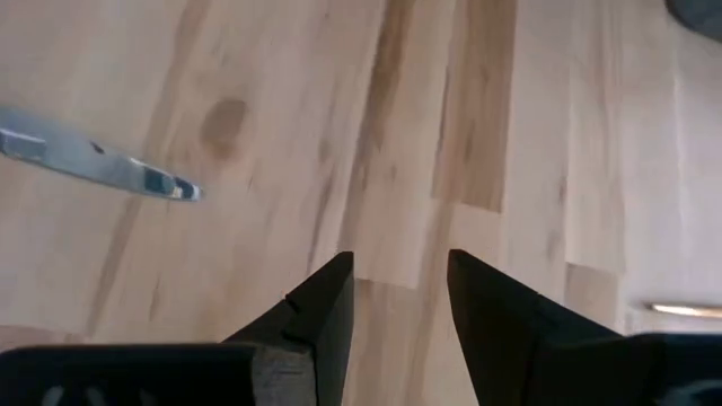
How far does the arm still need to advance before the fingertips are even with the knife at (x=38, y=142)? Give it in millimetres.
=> The knife at (x=38, y=142) is 57 mm ahead.
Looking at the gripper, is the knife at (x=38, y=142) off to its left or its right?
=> Hmm, left.
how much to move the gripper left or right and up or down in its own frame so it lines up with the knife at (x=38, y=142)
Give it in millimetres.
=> It's 151 mm to the left and 26 mm up.
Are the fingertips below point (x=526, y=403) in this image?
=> No.
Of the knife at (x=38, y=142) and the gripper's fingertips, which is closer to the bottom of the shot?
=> The gripper's fingertips are nearer the bottom of the shot than the knife at (x=38, y=142).
